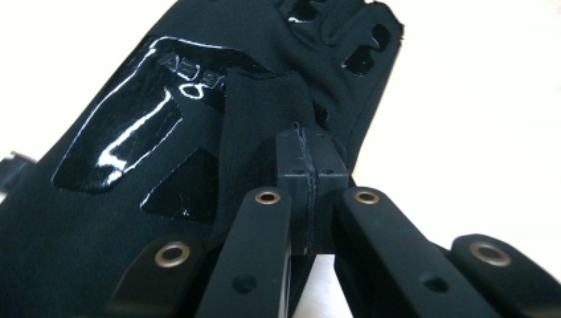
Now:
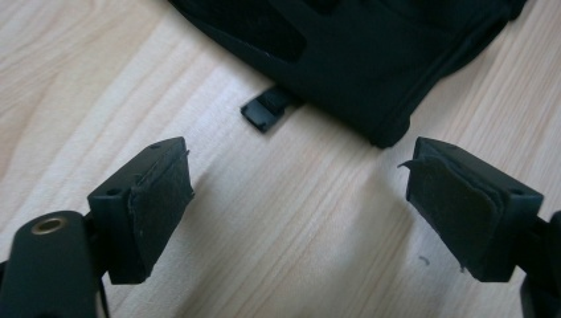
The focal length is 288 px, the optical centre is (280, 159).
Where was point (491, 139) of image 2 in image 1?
out of view
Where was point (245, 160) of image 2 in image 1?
out of view
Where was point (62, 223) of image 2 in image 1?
on the gripper
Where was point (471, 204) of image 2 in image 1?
on the gripper
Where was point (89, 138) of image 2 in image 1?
out of view
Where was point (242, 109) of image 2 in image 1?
out of view
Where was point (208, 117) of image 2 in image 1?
out of view
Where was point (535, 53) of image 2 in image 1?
out of view
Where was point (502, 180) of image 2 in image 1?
on the gripper
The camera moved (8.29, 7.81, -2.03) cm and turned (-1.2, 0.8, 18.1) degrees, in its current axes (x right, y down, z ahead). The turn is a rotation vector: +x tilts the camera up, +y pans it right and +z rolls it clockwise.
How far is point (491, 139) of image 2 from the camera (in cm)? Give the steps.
In image 1: out of view, so can't triangulate
Depth by eye ≈ 11.5 cm
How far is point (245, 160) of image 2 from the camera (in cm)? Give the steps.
In image 1: out of view, so can't triangulate
Depth by eye ≈ 10.9 cm
